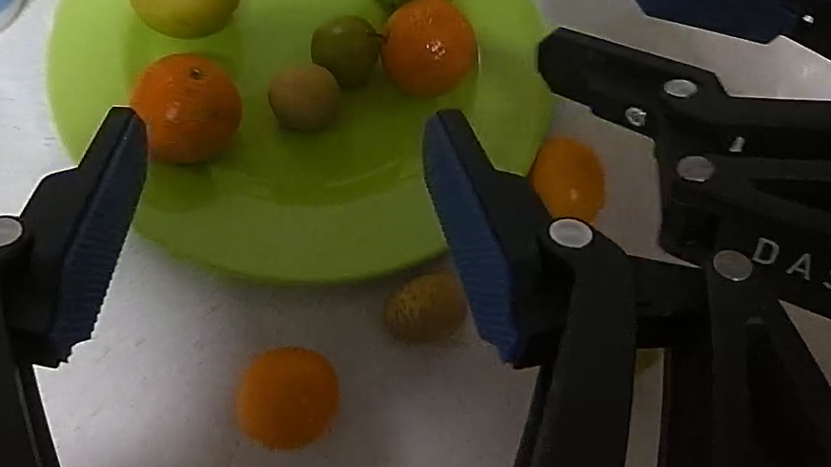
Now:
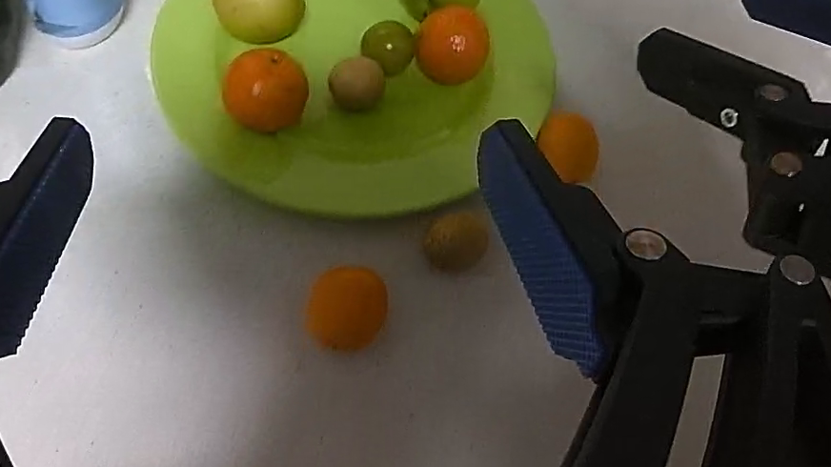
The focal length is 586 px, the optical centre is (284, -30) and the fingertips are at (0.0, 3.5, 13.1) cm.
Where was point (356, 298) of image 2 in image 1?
[299, 388]
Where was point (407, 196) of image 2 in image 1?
[367, 254]
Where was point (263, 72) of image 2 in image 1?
[181, 90]
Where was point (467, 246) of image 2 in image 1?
[441, 317]
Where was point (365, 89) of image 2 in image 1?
[314, 108]
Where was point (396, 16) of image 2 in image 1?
[357, 9]
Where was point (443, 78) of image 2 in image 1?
[415, 91]
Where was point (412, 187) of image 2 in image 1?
[373, 240]
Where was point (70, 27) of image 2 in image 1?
out of view
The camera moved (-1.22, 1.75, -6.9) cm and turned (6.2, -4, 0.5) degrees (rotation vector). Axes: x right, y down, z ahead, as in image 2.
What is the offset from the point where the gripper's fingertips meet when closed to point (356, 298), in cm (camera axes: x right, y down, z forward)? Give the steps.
In image 1: (299, 388)
Lens distortion: too large to triangulate
Depth by eye: about 19.6 cm
Right of the camera: about 2.7 cm
Down from the camera: about 12.4 cm
Offset = (right, down, depth) - fingertips = (2.7, 12.4, 19.6) - (0.0, 3.5, 13.1) = (2.7, 8.9, 6.5) cm
Between the fingers? no
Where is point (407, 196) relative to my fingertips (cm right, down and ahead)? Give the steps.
In image 1: (367, 254)
Lens distortion: noticeable, but triangulation still works here
With the camera's turn undone = (367, 254) rotated by (-6.2, 4, -0.5) degrees = (419, 340)
Parallax in y = 340 - 196 = 144 px
Pixels from centre = 340 - (-30) = 370 px
Depth = (focal length * move down - pixels from centre * move ahead) / parallax = (586 * 1.75 - 370 * (-6.9)) / 144 = (1025.5 - (-2553)) / 144 = 3578.5 / 144 = 24.9 cm
Right of the camera: about 5.6 cm
Down from the camera: about 10.3 cm
Offset = (right, down, depth) - fingertips = (5.6, 10.3, 24.9) - (0.0, 3.5, 13.1) = (5.6, 6.8, 11.8) cm
Between the fingers? no
